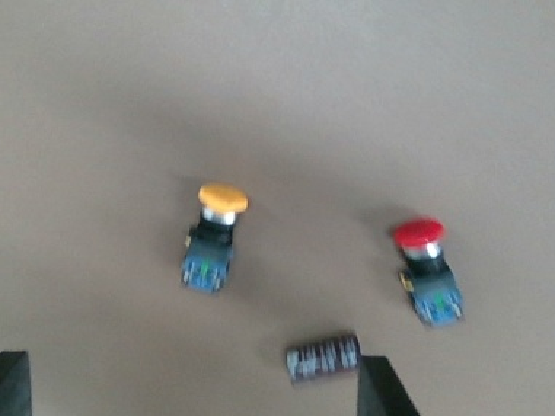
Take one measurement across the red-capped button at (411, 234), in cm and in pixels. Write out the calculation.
Real span: about 3.9 cm
Opposite edges: (393, 239), (443, 226)
Span in the image = sqrt((443 - 393)^2 + (239 - 226)^2) = 52 px
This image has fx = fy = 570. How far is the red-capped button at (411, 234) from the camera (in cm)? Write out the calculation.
Distance from the camera = focal length * real span / span in the image = 570 * 3.9 / 52 = 42.8 cm
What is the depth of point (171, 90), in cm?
44.3
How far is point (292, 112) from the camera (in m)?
0.440
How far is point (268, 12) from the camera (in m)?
0.426
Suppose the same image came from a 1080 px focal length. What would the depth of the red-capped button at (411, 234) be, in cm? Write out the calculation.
Distance from the camera = focal length * real span / span in the image = 1080 * 3.9 / 52 = 81.0 cm
